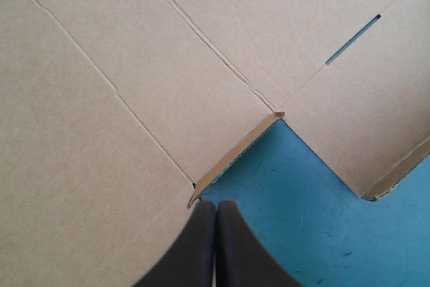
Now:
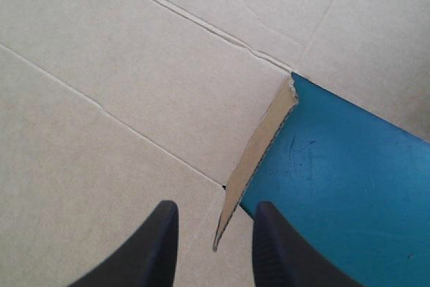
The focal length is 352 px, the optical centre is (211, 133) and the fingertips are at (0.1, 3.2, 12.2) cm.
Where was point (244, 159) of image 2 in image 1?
[218, 165]
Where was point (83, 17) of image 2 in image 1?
[129, 18]
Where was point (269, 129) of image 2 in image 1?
[246, 144]
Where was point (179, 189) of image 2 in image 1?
[155, 176]
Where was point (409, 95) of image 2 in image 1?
[351, 155]
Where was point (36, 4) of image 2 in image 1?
out of view
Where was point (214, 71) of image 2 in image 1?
[218, 93]
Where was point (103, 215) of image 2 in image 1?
[77, 180]
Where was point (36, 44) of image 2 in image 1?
[81, 24]
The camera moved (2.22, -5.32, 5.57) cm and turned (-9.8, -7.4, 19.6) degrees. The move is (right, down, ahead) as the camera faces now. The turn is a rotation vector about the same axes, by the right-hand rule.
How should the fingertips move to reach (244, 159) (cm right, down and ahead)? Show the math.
Match in image 1: (218, 165)
Lens distortion: small
Without the rotation = (218, 165) rotated by (9.8, 7.4, -19.6) degrees = (263, 94)
Disparity in y = 94 − 159 = -65 px
Pixels from centre = 94 − 133 = -39 px
Depth = (focal length × move down − pixels from centre × move ahead) / disparity = (352 × (-5.32) − (-39) × 5.57) / (-65) = (-1872.64 − (-217.23)) / (-65) = -1655.41 / (-65) = 25.5 cm
Right of the camera = (x − centre x) × depth / focal length = (244 − 211) × 25.5 / 352 = 2.4 cm
Down from the camera = (y − centre y) × depth / focal length = (159 − 133) × 25.5 / 352 = 1.9 cm
Offset = (right, down, depth) − fingertips = (2.4, 1.9, 25.5) − (0.1, 3.2, 12.2) = (2.3, -1.3, 13.3) cm
Is that point where the fingertips would close? no
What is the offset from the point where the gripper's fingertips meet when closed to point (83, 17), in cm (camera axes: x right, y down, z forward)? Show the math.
Match in image 1: (129, 18)
Lens distortion: small
Without the rotation = (129, 18) rotated by (9.8, 7.4, -19.6) degrees = (126, -19)
Disparity in x = 126 − 83 = 43 px
Pixels from centre = 126 − 211 = -85 px
Depth = (focal length × move right − pixels from centre × move ahead) / disparity = (352 × 2.22 − (-85) × 5.57) / 43 = (781.44 − (-473.45)) / 43 = 1254.89 / 43 = 29.2 cm
Right of the camera = (x − centre x) × depth / focal length = (83 − 211) × 29.2 / 352 = -10.6 cm
Down from the camera = (y − centre y) × depth / focal length = (17 − 133) × 29.2 / 352 = -9.6 cm
Offset = (right, down, depth) − fingertips = (-10.6, -9.6, 29.2) − (0.1, 3.2, 12.2) = (-10.7, -12.8, 17.0) cm
Is that point where the fingertips would close? no
